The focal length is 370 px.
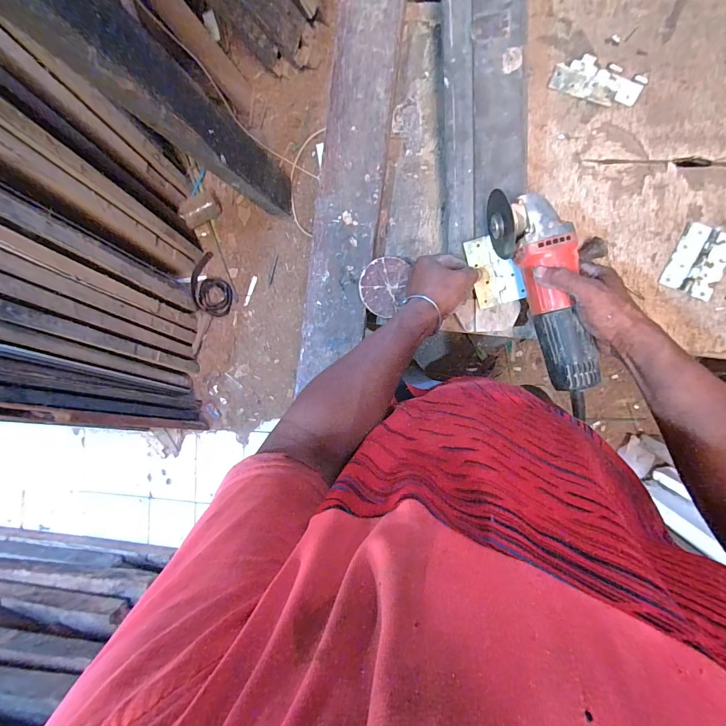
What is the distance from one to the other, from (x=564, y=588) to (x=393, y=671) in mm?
85

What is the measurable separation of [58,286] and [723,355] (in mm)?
1269

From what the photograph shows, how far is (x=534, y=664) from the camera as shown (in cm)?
13.4

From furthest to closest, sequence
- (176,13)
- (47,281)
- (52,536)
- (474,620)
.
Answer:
(52,536) > (176,13) > (47,281) > (474,620)

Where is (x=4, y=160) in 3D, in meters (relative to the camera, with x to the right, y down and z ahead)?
(-0.704, -0.397, 0.719)

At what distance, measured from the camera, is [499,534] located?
199 millimetres

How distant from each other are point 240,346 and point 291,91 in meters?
0.887

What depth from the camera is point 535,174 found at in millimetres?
564

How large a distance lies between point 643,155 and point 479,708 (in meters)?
0.702

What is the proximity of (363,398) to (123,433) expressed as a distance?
1558 mm

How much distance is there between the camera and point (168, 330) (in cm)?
122.6

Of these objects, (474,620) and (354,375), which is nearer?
(474,620)

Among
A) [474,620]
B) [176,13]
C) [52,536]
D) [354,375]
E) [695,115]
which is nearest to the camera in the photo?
[474,620]

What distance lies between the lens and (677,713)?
0.121m

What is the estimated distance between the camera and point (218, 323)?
1341 millimetres

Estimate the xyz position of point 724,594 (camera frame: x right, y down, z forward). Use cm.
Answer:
(18.5, 11.9, 18.8)

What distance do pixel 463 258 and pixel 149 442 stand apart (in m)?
1.427

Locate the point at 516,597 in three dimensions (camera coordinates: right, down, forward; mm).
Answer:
(68, 104, 162)

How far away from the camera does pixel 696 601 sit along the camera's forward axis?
0.588 feet

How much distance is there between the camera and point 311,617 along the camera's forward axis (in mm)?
169

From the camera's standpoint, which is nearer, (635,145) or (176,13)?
(635,145)

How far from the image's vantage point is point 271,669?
148mm
